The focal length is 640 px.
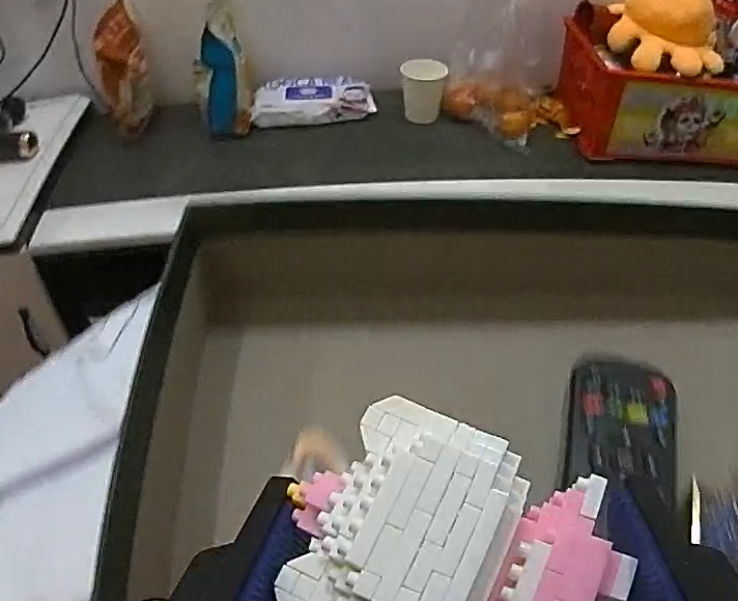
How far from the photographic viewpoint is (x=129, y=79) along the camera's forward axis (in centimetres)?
92.4

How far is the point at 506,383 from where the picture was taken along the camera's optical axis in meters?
0.257

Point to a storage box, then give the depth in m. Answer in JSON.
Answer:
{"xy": [138, 411], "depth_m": 0.192}

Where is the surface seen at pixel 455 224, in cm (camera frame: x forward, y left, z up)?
(26.2, -3.5, 3.1)

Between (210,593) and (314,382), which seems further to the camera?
(314,382)

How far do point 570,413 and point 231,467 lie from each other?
0.131 m

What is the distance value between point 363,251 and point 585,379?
105 mm

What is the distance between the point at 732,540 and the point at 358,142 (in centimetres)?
85.0

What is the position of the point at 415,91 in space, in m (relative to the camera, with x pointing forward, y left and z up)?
(0.969, -0.067, 0.329)

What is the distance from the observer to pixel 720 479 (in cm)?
22.0

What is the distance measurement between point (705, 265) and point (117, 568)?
0.271 m

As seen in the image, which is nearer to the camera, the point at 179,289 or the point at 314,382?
the point at 179,289

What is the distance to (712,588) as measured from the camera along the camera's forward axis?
72mm

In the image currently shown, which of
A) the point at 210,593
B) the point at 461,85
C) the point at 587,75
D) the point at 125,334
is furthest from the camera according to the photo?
the point at 461,85

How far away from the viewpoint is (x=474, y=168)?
911 millimetres

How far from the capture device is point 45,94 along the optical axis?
103.2cm

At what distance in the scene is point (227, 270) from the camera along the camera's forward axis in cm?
27.0

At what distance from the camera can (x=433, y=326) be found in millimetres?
279
